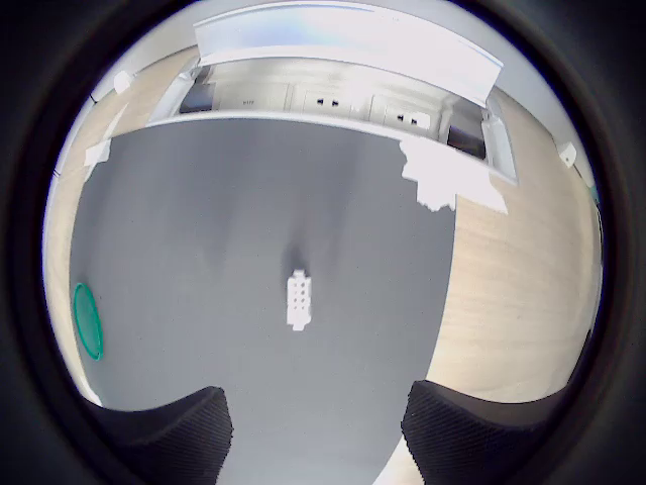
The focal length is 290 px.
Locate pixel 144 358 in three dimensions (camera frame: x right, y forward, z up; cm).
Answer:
(-14.2, 15.4, -8.5)

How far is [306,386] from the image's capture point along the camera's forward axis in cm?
15.7

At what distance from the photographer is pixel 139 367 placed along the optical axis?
0.153 metres

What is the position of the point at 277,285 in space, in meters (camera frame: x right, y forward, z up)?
(-0.028, 0.164, -0.020)

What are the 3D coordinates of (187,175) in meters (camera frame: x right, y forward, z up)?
(-0.098, 0.172, 0.053)

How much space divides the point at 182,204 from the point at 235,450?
0.630ft

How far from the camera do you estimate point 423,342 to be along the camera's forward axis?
0.162 meters

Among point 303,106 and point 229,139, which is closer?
point 229,139

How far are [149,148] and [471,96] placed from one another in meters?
0.306

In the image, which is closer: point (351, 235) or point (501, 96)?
point (351, 235)

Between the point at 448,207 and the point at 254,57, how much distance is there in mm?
226

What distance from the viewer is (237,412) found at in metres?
0.153

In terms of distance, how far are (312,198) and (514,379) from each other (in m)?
0.231

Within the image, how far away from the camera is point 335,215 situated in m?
0.170

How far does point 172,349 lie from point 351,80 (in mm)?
313

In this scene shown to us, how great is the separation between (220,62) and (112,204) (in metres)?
0.181

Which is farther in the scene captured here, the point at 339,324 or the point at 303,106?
the point at 303,106

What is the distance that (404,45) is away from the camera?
0.542 feet

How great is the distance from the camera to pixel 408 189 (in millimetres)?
173

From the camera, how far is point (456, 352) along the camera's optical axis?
0.161 metres

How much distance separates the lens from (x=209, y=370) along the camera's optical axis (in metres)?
0.156

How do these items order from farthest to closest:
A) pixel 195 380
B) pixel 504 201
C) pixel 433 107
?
pixel 433 107 → pixel 504 201 → pixel 195 380

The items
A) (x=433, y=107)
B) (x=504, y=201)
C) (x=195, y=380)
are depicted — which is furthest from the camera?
(x=433, y=107)
